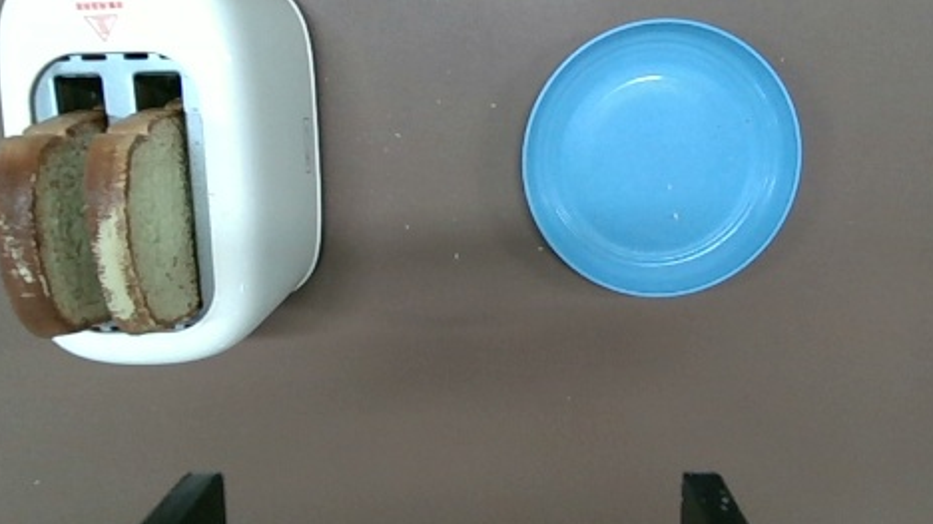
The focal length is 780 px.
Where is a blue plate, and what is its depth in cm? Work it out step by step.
Pixel: (660, 164)
Endpoints: (523, 157), (800, 157)
Apparent size = 800 - 523 = 277 px
Actual size: about 19.8 cm
Distance from the camera = focal length * actual size / apparent size = 780 * 19.8 / 277 = 55.8 cm
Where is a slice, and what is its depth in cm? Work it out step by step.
Pixel: (40, 164)
Endpoints: (47, 120), (49, 336)
Apparent size = sqrt((49 - 47)^2 + (336 - 120)^2) = 216 px
Actual size: about 10.3 cm
Distance from the camera = focal length * actual size / apparent size = 780 * 10.3 / 216 = 37.2 cm
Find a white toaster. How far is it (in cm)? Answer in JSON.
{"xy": [124, 34], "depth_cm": 39.4}
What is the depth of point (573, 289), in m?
0.586
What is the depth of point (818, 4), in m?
0.553
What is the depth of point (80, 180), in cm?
38.5
